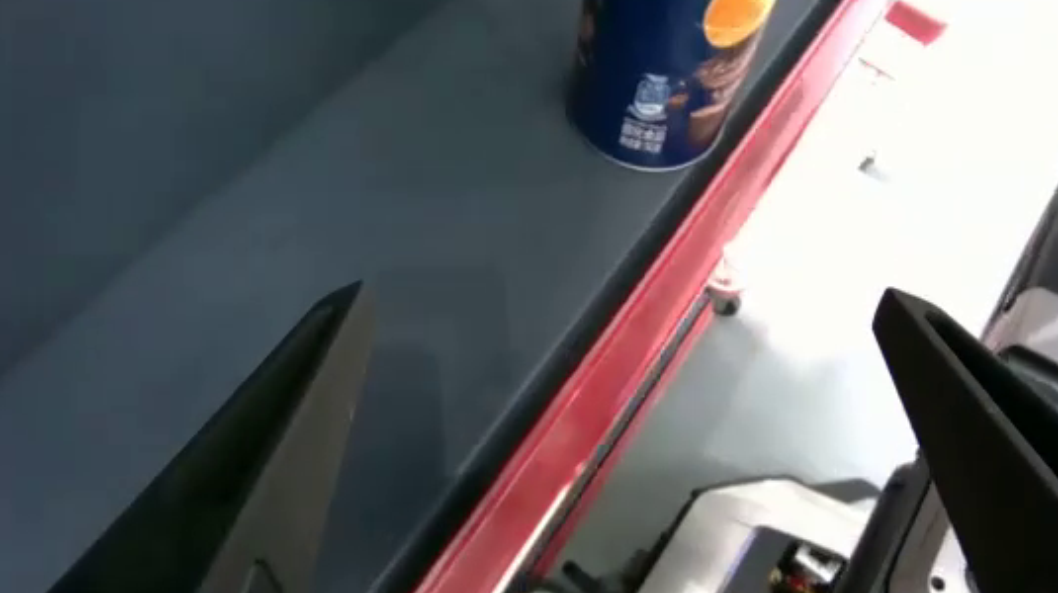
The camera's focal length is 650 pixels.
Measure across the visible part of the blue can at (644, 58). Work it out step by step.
Real size ≈ 6.0 cm
Edges: (578, 48), (744, 75)
Size in the image = √((744 − 578)² + (75 − 48)²) = 168 px
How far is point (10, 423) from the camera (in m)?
0.20
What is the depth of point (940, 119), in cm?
163.0
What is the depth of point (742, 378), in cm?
123.4
